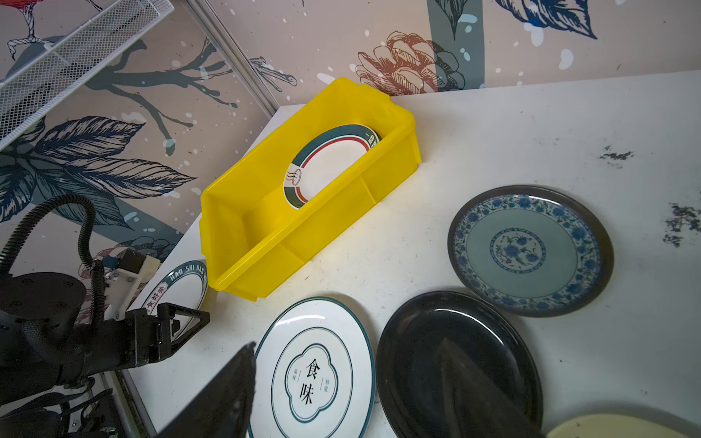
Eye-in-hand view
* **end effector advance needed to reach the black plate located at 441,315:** 14.1 cm.
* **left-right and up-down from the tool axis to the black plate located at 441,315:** 10.4 cm to the right, then 13.1 cm down.
